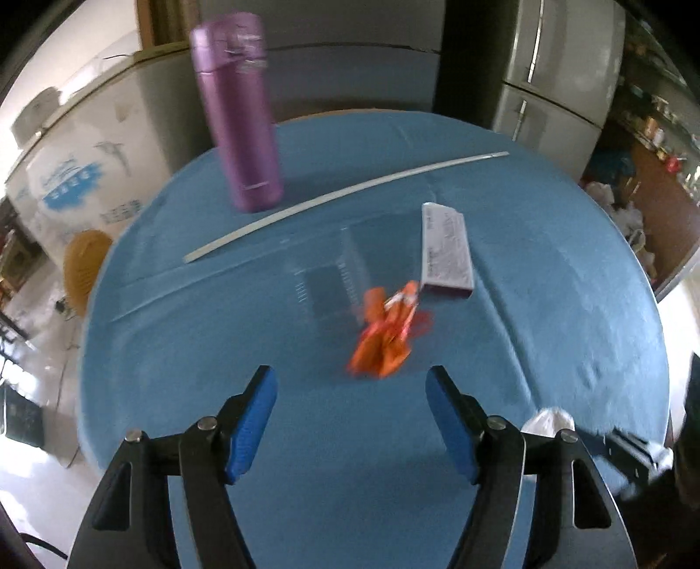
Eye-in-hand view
Question: Less than 31 in between the lens and pixel x=332, y=82?
Answer: yes

Question: Less than 29 in between the lens and pixel x=421, y=138?
Answer: yes

Question: Less than 4 in between the lens and pixel x=135, y=318?
Answer: no

